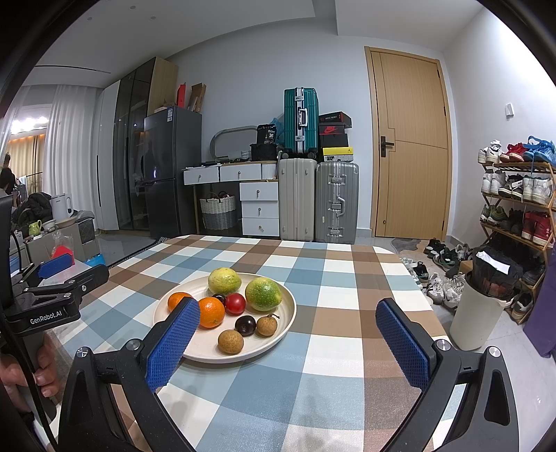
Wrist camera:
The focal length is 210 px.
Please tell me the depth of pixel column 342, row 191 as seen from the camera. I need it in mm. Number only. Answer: 1618
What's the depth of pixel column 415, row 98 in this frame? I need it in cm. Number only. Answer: 161.6
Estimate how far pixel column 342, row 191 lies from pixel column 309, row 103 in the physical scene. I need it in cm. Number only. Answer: 81.9
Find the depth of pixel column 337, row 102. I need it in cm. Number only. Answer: 183.7
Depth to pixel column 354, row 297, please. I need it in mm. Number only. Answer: 336
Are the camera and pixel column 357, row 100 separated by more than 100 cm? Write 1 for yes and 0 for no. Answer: 1
